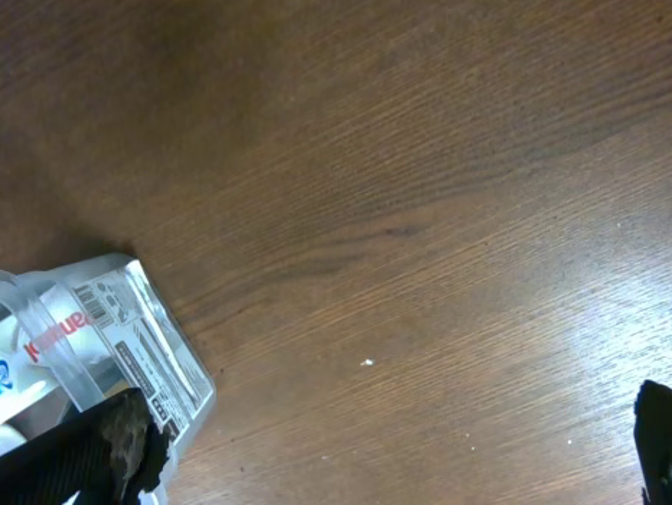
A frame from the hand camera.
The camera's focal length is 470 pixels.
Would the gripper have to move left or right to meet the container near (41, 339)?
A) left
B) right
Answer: A
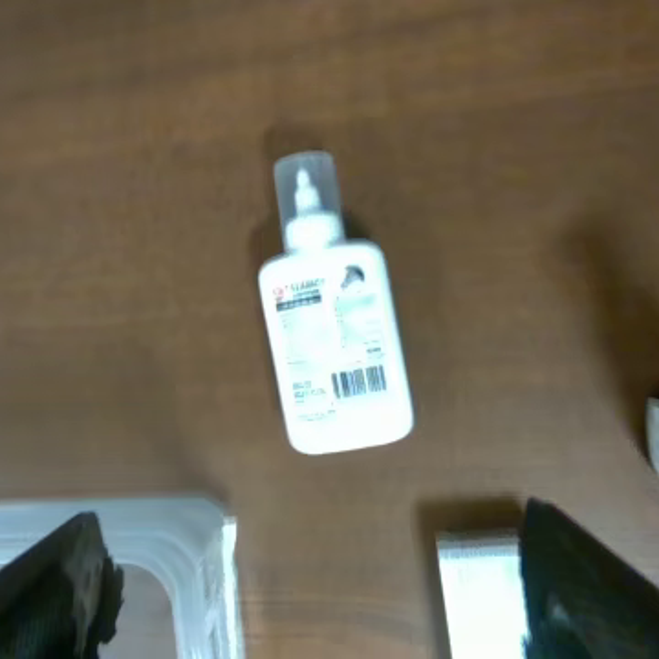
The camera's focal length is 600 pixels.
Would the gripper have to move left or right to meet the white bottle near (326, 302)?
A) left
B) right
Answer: B
